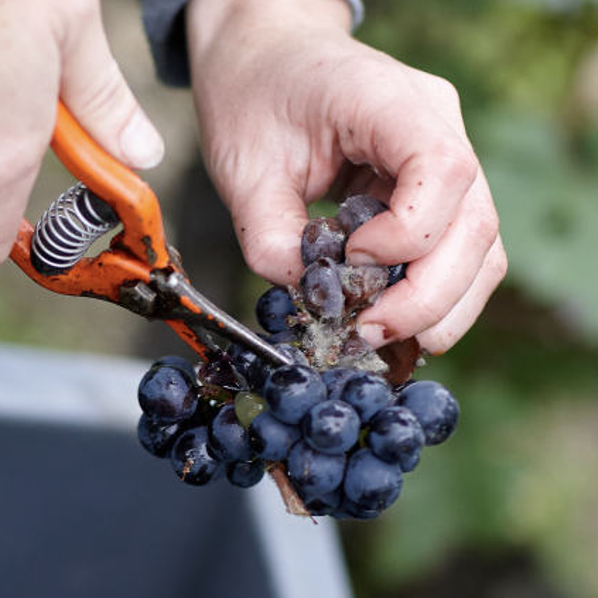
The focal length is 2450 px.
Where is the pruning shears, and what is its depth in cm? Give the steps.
Location: (126, 253)
Opposite edges: (50, 143), (279, 364)
Span in the image = √((279 − 50)² + (364 − 143)²) = 318 px
Actual span ≈ 8.1 cm
Depth = focal length × actual span ÷ span in the image = 2450 × 8.1 ÷ 318 = 62.4 cm
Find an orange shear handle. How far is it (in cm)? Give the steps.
Location: (120, 198)
Opposite edges: (61, 102), (115, 300)
Span in the image = √((115 − 61)² + (300 − 102)²) = 205 px
Actual span ≈ 5.2 cm
Depth = focal length × actual span ÷ span in the image = 2450 × 5.2 ÷ 205 = 62.1 cm
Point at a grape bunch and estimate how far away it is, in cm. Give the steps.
Location: (303, 392)
Opposite edges: (181, 478), (400, 274)
Span in the image = √((400 − 181)² + (478 − 274)²) = 299 px
Actual span ≈ 7.4 cm
Depth = focal length × actual span ÷ span in the image = 2450 × 7.4 ÷ 299 = 60.6 cm
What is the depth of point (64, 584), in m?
0.86
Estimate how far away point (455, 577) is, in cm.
122.0
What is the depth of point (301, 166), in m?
0.66
